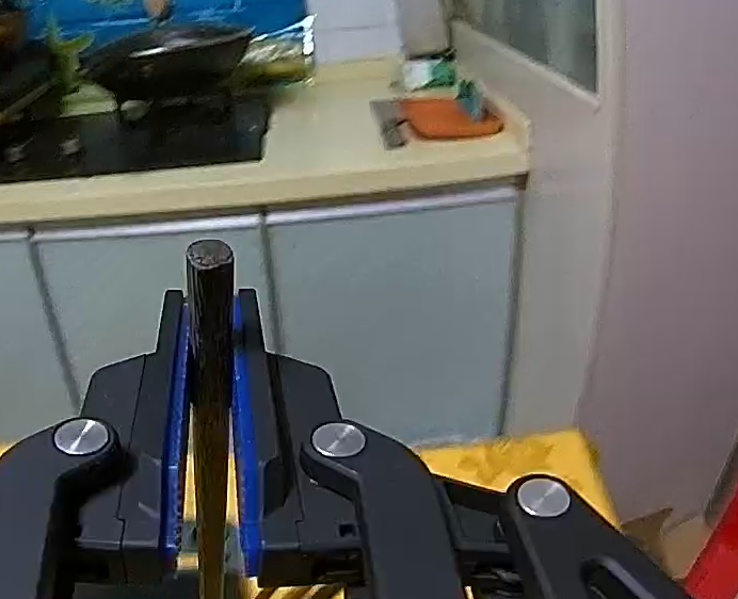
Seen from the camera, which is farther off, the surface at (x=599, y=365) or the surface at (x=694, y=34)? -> the surface at (x=599, y=365)
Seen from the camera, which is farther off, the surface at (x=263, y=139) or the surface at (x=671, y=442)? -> the surface at (x=263, y=139)
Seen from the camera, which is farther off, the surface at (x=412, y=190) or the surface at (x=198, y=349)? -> the surface at (x=412, y=190)
